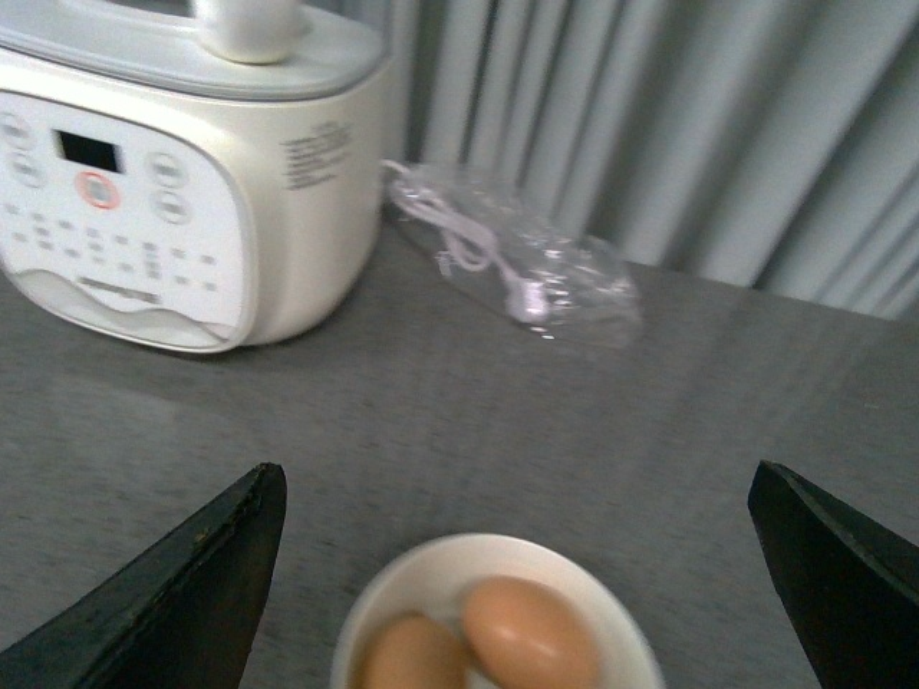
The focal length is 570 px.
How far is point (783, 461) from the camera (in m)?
0.388
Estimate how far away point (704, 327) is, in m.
0.502
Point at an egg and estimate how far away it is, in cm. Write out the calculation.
Pixel: (527, 638)
Endpoints: (464, 633), (589, 633)
Size in pixels = 589 - 464 = 125 px
True size ~ 5.1 cm
Distance = focal length * true size / size in pixels = 570 * 5.1 / 125 = 23.3 cm
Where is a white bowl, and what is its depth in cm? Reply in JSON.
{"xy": [428, 580], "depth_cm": 23.3}
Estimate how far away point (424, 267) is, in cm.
48.8
